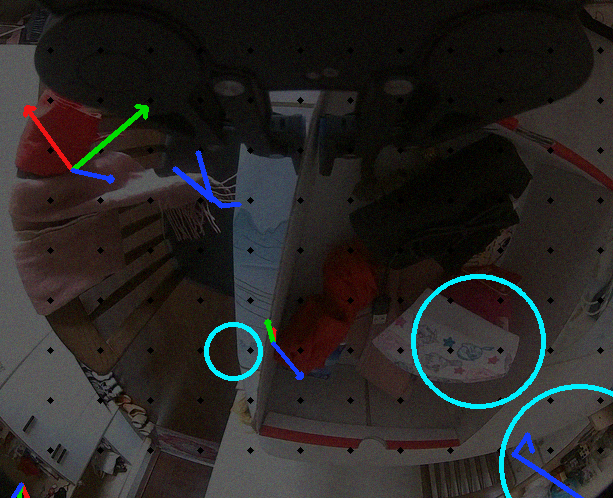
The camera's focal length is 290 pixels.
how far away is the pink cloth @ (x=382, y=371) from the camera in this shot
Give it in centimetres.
23.9

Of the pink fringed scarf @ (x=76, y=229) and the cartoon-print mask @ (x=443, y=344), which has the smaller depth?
cartoon-print mask

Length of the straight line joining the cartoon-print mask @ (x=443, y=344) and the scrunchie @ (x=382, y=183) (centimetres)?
12.2

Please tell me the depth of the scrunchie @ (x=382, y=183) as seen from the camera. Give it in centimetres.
18.9

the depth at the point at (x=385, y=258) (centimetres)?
19.7

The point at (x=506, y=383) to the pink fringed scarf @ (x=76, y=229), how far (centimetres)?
56.3

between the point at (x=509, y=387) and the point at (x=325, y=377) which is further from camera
point at (x=325, y=377)

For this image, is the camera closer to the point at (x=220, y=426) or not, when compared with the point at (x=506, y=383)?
nope

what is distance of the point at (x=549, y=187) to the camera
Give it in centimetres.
17.6

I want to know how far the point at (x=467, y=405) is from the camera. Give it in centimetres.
22.3

